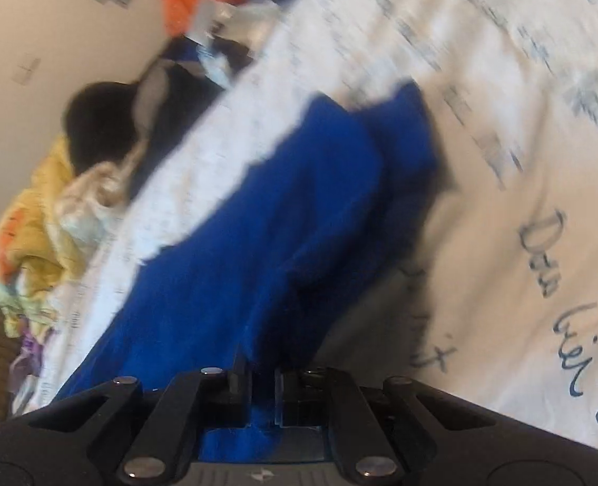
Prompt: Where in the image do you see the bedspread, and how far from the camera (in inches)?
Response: (556,127), 6.2 in

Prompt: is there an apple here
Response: no

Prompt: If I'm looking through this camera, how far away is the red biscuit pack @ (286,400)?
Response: not in the image

